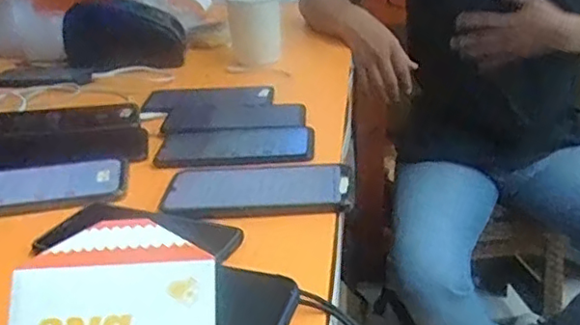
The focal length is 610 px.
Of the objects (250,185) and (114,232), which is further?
(250,185)

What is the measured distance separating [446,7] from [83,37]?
647mm

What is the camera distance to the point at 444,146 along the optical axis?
1.180m

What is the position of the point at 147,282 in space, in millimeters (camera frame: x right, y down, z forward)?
(-74, 62, 319)

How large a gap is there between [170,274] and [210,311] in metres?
0.029

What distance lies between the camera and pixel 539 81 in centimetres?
126.6

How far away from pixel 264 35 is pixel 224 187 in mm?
430

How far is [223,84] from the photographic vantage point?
2.845ft

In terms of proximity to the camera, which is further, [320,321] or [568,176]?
[568,176]

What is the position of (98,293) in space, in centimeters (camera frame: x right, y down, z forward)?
(-9.9, 6.8, 31.9)

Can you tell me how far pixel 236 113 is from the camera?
0.735 meters

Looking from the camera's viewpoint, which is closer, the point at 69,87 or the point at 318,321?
the point at 318,321

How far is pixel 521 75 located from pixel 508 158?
7.73 inches

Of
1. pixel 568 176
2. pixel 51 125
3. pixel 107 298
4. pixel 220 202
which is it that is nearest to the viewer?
pixel 107 298

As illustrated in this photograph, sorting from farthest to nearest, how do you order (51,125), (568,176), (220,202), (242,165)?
(568,176), (51,125), (242,165), (220,202)

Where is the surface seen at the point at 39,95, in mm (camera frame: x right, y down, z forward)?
(-344, -91, 842)

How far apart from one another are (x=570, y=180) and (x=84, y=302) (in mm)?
1045

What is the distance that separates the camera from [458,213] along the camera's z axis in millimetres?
1135

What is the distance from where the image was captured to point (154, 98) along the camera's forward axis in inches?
31.18

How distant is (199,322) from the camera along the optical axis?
0.312 metres

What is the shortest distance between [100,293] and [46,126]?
445 millimetres

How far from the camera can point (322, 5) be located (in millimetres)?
1128

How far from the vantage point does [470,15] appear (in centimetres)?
113.6
